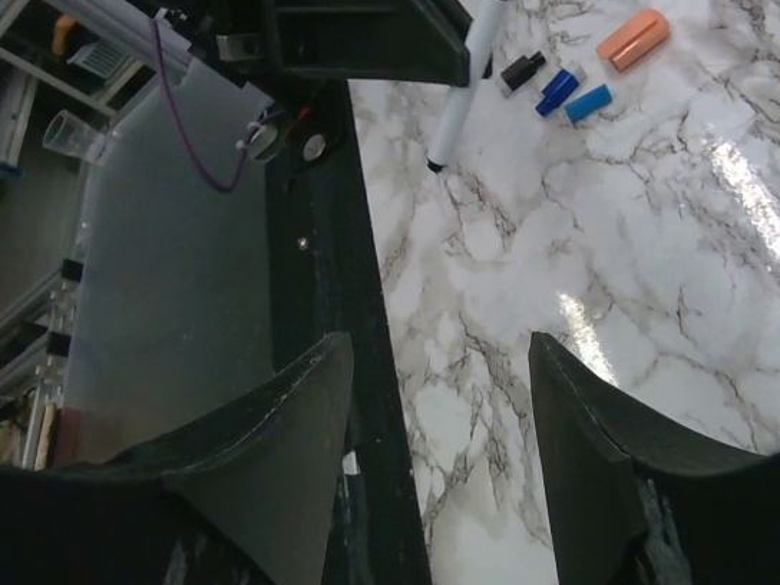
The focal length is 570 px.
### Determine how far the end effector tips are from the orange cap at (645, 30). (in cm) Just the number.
29.7

